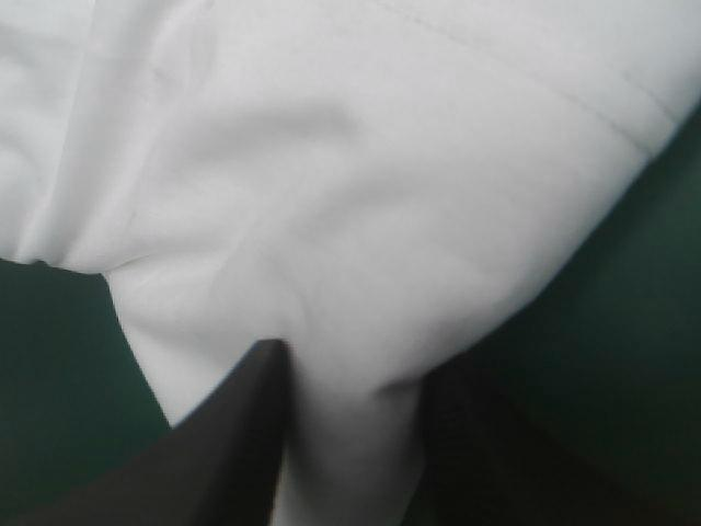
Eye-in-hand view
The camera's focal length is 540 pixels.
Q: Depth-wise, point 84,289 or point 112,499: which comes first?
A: point 112,499
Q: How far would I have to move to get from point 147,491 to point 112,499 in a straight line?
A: 0.4 cm
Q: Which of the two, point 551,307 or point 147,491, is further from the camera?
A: point 551,307
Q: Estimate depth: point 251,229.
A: 13.7 cm
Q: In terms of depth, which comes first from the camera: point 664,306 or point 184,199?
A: point 664,306
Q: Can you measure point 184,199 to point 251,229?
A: 2.7 cm
